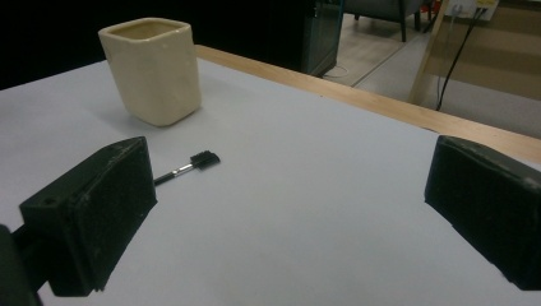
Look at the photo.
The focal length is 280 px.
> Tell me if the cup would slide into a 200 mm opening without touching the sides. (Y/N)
Y
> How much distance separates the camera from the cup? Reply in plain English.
Depth: 278 mm.
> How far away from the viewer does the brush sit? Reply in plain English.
296 mm or so.
